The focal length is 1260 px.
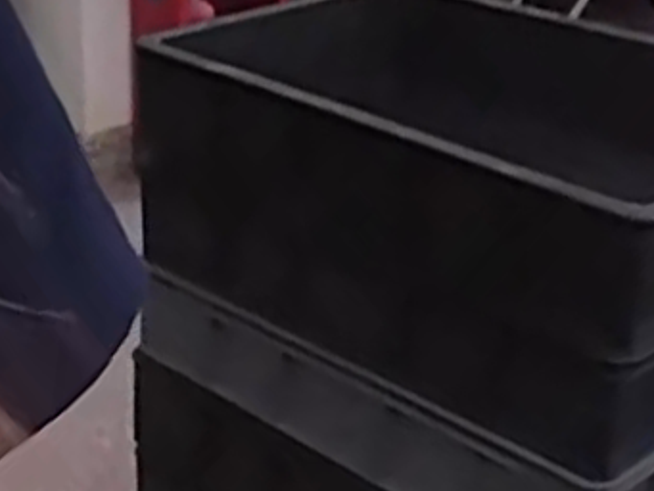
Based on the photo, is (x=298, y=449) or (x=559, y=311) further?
(x=298, y=449)

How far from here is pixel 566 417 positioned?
3.589 feet

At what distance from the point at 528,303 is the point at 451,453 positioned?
159mm

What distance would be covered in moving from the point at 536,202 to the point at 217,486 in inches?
22.35

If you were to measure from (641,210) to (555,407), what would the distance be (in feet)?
0.752

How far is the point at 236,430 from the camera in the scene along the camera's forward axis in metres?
1.371

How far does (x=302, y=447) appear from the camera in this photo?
4.276 ft

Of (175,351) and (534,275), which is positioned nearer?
(534,275)

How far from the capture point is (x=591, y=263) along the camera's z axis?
1.008m

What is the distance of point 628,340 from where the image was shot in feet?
3.280

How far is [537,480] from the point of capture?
3.516ft

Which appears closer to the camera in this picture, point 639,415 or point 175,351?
point 639,415

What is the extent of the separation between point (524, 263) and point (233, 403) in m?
0.419

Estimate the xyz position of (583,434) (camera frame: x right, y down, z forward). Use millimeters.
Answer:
(216, 159, 1070)

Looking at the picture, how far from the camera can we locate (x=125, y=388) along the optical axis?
148.8 centimetres

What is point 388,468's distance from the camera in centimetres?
121.2

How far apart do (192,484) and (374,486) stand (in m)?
0.297

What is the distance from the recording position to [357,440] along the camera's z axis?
123.8cm

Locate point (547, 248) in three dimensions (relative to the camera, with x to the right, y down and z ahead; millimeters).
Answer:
(180, 3, 1045)

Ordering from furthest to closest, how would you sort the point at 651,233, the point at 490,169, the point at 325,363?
the point at 325,363 > the point at 490,169 > the point at 651,233

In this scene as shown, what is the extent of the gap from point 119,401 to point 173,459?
0.328ft

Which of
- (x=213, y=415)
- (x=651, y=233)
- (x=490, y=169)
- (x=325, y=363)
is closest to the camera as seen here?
(x=651, y=233)

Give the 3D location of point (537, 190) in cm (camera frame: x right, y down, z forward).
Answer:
(16.9, -4.4, 103.2)
